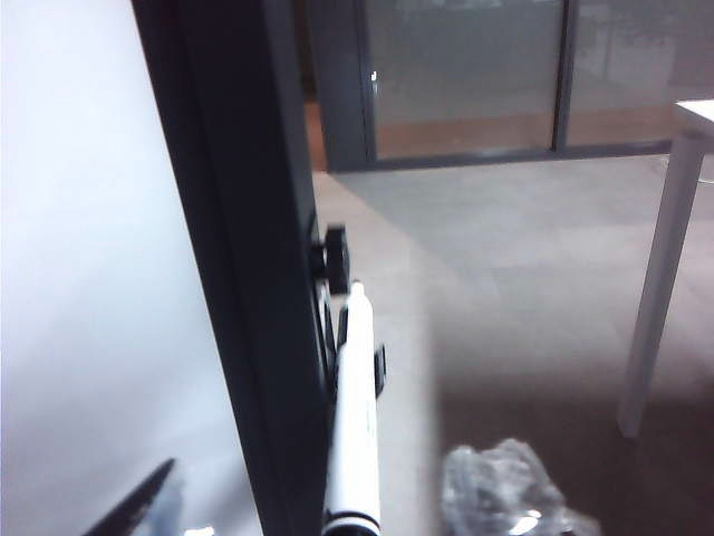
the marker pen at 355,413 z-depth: 15 centimeters
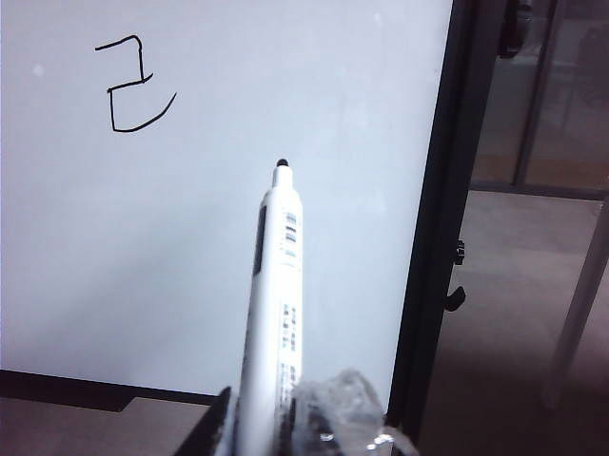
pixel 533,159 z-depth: 284 centimeters
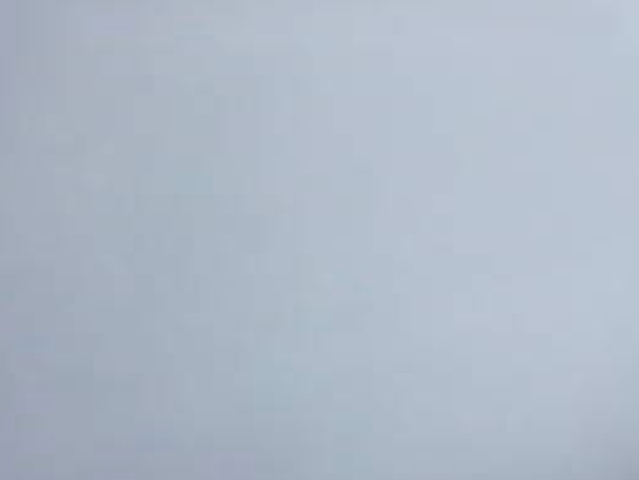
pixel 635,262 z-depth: 37 centimeters
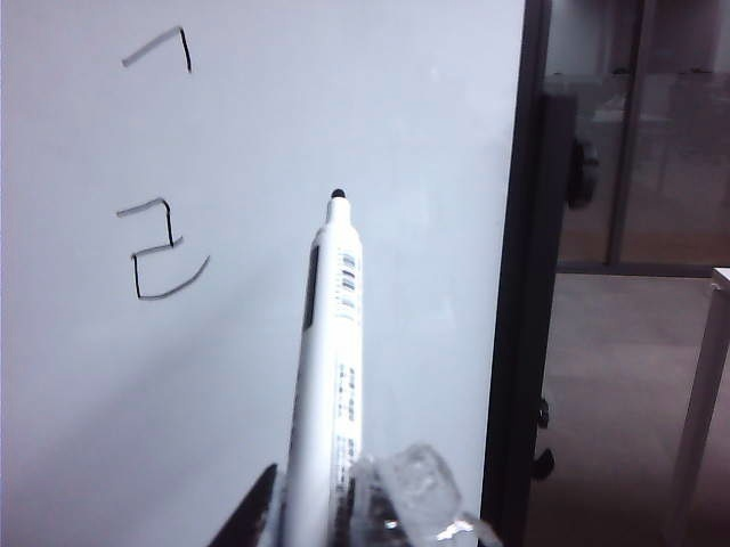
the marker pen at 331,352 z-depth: 12 centimeters
